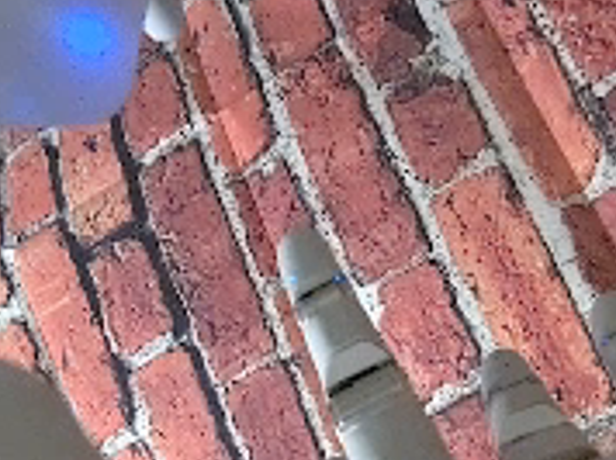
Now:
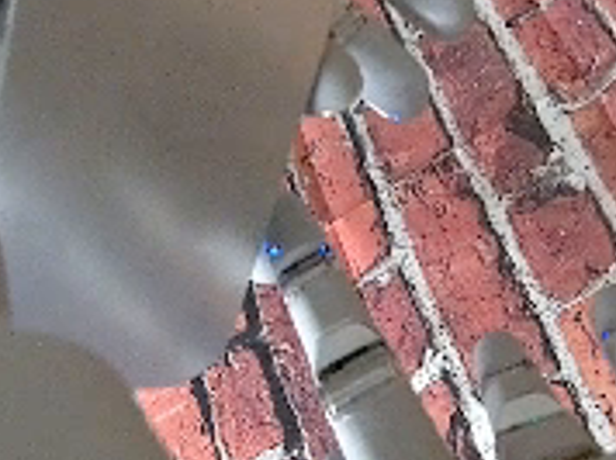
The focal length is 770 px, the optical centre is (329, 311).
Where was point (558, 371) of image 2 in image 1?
[431, 252]
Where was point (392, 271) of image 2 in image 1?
[277, 161]
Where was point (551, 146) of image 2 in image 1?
[428, 37]
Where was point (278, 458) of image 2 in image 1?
[167, 345]
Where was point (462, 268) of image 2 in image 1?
[343, 156]
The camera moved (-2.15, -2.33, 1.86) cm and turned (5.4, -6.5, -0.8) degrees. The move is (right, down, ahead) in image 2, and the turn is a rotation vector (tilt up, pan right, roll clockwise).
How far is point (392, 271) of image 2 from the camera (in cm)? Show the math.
In image 1: (277, 161)
Lens distortion: small, but non-square pixels can throw off triangulation
Depth ~ 60.8 cm
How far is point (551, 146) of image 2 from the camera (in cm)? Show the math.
In image 1: (428, 37)
Lens distortion: small, but non-square pixels can throw off triangulation
Depth ~ 58.5 cm
